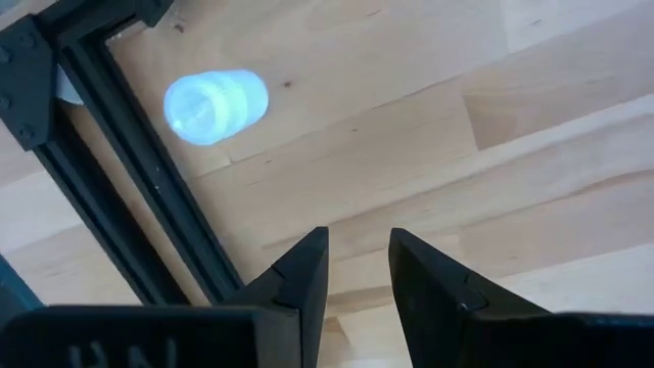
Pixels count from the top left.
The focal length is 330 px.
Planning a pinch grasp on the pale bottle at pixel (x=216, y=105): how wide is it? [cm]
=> ~3.5 centimetres
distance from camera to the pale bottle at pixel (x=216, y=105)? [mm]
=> ~154 millimetres
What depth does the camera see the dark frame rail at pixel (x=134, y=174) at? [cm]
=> ~21.5 centimetres
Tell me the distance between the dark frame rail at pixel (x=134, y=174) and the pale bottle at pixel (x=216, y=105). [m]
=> ~0.101 metres
